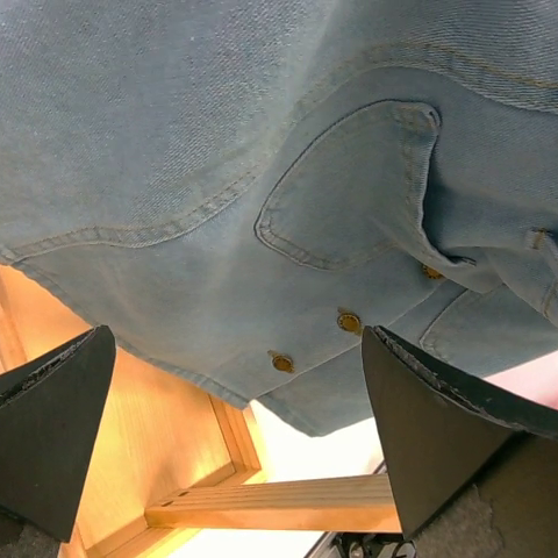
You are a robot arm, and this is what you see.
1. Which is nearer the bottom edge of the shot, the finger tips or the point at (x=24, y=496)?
The point at (x=24, y=496)
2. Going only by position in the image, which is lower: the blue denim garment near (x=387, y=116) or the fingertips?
The fingertips
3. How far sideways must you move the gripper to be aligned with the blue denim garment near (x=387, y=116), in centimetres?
Right: 5.3 centimetres
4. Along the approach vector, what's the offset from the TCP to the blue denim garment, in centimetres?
7.4 centimetres
